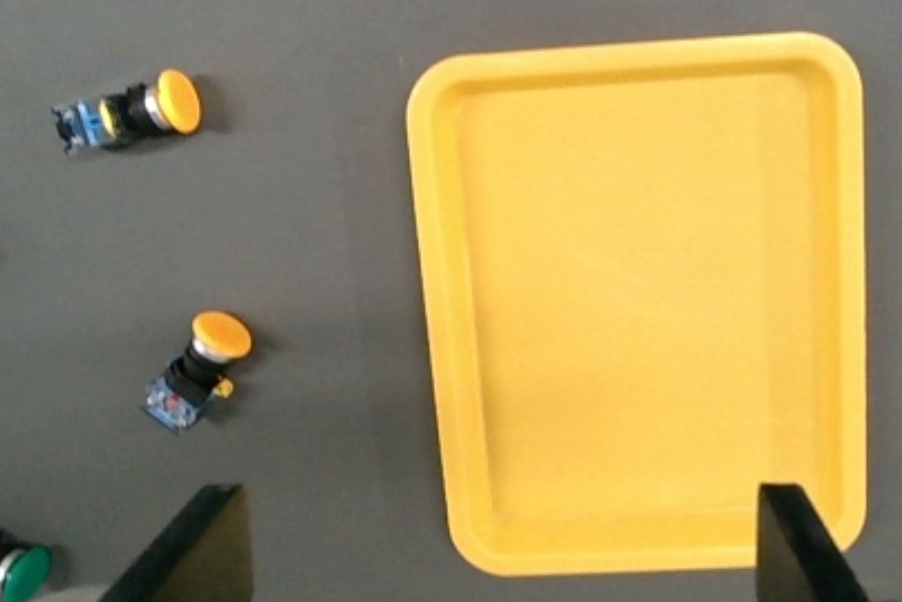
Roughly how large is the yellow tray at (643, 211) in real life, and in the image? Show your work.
Actual size ≈ 33.2 cm
Edge pixels: (629, 46), (664, 566)
Size in pixels = √((664 − 629)² + (566 − 46)²) = 521 px
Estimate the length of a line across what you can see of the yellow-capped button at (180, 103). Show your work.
Actual size ≈ 4.0 cm
Edge pixels: (164, 70), (194, 130)
Size in pixels = √((194 − 164)² + (130 − 70)²) = 67 px
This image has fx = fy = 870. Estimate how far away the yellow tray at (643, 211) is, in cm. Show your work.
Distance = focal length × actual size / size in pixels = 870 × 33.2 / 521 = 55.4 cm
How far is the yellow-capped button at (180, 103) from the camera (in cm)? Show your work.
Distance = focal length × actual size / size in pixels = 870 × 4.0 / 67 = 51.9 cm
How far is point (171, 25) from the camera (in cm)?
53.9
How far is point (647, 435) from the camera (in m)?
0.564
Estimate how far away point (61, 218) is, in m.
0.565
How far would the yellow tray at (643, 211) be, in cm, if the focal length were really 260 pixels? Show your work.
Distance = focal length × actual size / size in pixels = 260 × 33.2 / 521 = 16.6 cm
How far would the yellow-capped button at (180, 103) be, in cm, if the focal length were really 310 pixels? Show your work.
Distance = focal length × actual size / size in pixels = 310 × 4.0 / 67 = 18.5 cm
